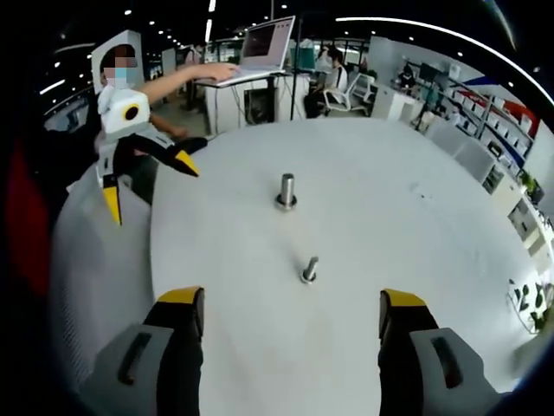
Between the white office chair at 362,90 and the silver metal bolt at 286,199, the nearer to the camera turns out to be the silver metal bolt.
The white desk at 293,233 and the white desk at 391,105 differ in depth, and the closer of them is the white desk at 293,233.
